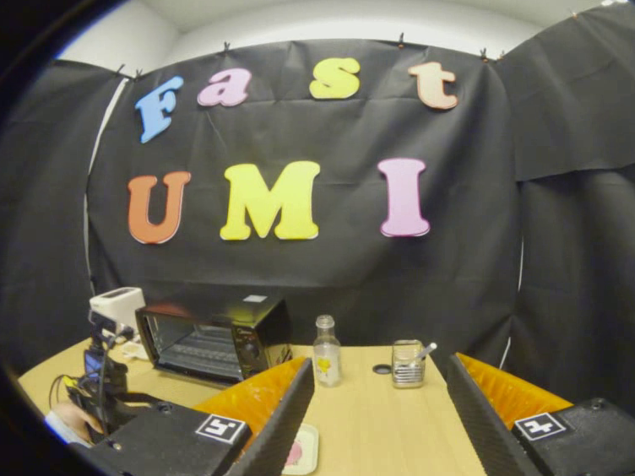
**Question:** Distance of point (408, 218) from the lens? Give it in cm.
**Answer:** 83.4 centimeters

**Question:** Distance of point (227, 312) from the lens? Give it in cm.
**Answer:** 57.9 centimeters

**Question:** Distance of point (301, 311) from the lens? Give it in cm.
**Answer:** 89.4 centimeters

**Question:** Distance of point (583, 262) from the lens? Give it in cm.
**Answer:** 43.7 centimeters

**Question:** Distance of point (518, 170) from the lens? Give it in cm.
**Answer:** 72.9 centimeters

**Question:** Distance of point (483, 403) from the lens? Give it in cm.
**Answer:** 7.3 centimeters

